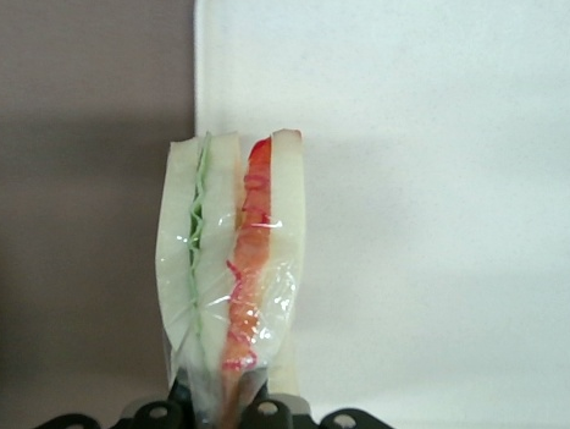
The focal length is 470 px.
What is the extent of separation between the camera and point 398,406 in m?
0.276

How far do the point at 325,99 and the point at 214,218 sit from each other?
0.107 m

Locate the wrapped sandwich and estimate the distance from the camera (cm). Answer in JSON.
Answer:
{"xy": [232, 276], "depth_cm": 13.5}

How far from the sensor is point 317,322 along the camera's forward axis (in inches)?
10.27

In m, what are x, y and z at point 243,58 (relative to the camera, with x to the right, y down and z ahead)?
(-0.019, -0.073, 0.223)

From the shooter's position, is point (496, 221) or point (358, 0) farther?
point (496, 221)

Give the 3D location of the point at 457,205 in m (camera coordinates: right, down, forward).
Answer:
(0.088, -0.004, 0.242)

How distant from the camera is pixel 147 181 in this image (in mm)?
243

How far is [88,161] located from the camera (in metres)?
0.240

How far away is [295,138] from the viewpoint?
16.5 cm

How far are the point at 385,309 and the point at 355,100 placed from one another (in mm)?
113

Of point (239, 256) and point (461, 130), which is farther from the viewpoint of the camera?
point (461, 130)

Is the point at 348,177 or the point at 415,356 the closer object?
the point at 348,177

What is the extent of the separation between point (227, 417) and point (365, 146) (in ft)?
0.501

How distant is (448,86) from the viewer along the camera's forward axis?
0.226m

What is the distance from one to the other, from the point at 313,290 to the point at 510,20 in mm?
162

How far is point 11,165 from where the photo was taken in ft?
0.789

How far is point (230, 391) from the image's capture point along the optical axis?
0.122 m
